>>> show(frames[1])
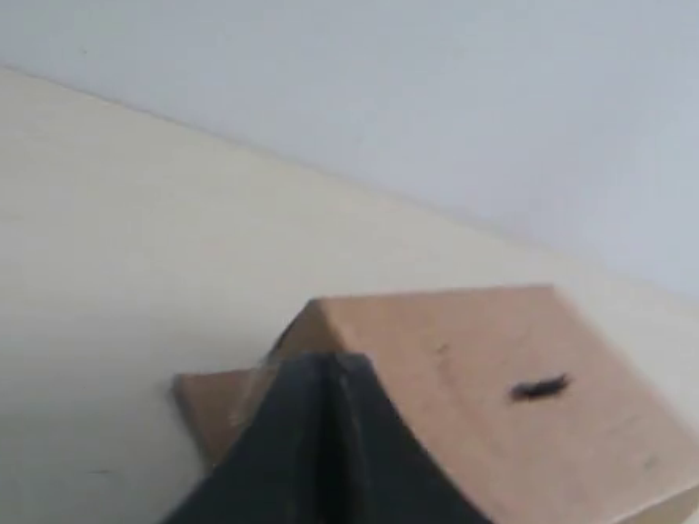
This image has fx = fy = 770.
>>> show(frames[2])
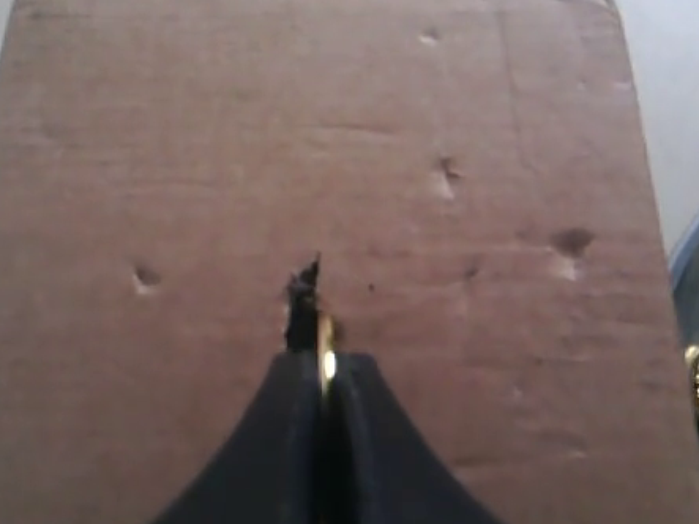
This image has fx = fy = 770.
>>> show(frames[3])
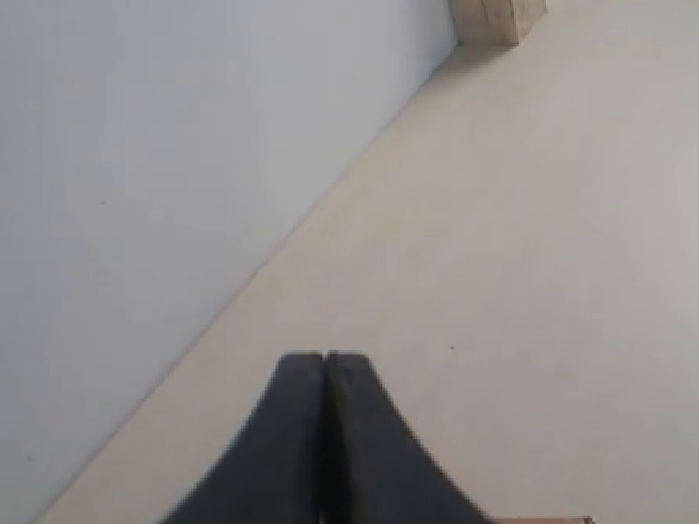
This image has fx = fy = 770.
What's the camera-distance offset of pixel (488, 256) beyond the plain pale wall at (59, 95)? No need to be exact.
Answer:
13 centimetres
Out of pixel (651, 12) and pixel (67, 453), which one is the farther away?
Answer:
pixel (651, 12)
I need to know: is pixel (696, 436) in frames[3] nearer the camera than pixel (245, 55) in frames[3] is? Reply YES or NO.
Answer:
YES
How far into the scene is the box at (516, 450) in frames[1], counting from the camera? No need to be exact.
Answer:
31 centimetres
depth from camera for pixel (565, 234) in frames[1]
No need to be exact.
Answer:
82 centimetres
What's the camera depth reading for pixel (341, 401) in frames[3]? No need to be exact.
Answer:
10 centimetres
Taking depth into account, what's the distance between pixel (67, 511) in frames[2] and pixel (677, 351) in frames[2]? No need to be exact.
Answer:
11 centimetres
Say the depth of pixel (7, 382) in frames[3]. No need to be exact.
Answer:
55 centimetres
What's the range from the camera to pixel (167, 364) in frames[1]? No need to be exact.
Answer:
42 centimetres
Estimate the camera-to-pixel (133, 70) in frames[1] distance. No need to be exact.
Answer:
63 centimetres
